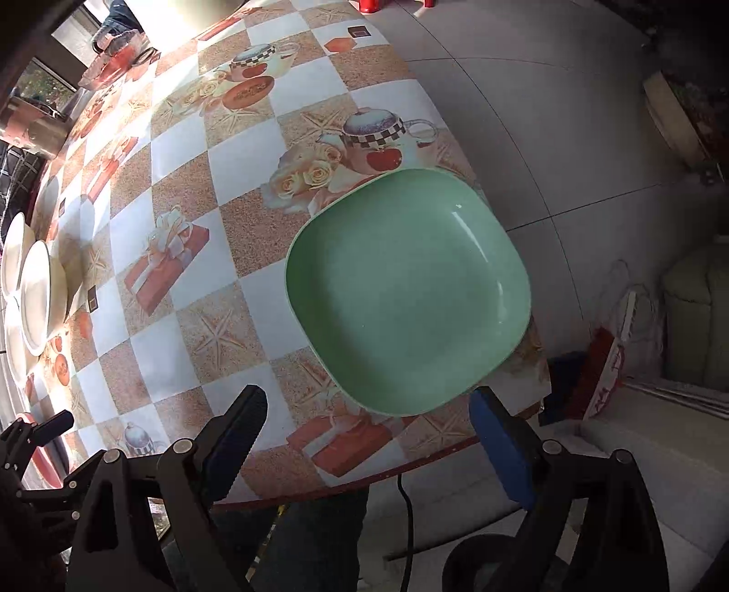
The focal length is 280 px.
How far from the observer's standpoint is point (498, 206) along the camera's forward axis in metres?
0.78

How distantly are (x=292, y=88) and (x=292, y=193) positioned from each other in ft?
0.32

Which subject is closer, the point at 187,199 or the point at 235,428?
the point at 235,428

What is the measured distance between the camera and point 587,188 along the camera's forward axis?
2.540 ft

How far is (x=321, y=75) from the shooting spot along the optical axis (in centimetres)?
15.9

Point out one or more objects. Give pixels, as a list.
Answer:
- green square plate (406, 292)
- glass dish (114, 59)

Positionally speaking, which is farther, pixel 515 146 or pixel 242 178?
pixel 515 146

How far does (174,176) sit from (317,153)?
0.11 m

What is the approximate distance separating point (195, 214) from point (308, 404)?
14.8 cm

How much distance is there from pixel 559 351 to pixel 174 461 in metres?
1.04

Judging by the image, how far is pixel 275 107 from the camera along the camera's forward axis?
0.16 m

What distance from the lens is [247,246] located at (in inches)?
6.35

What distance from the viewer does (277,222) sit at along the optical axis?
161 millimetres

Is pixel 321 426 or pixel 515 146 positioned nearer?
pixel 321 426

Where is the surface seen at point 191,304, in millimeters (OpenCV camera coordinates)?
(-114, -4, 160)

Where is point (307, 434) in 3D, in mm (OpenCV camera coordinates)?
(-36, 78, 165)

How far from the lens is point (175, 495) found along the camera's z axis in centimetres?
4.7

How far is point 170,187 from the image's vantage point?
0.16 metres
